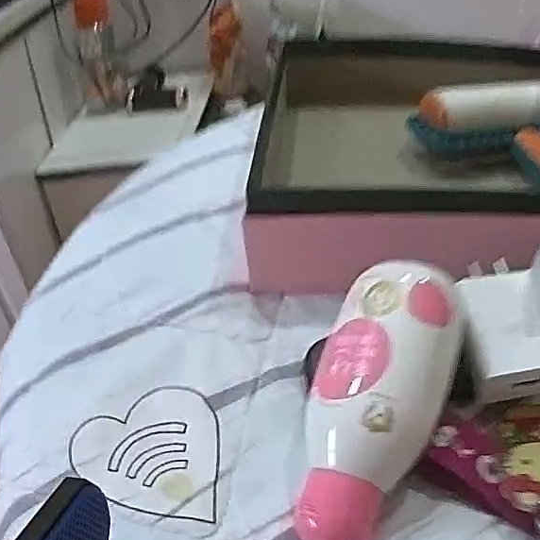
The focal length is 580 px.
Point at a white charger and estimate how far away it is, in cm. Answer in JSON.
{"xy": [518, 345], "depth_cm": 22.1}
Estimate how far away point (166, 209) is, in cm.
33.8
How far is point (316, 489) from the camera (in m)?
0.186
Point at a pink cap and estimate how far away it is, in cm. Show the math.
Pixel: (335, 512)
Edge pixels: (297, 500), (375, 524)
Apparent span = √((375 − 297)² + (524 − 500)²) = 82 px
Actual span ≈ 2.7 cm
Depth = focal length × actual span ÷ apparent span = 580 × 2.7 ÷ 82 = 19.1 cm
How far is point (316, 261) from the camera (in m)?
0.274
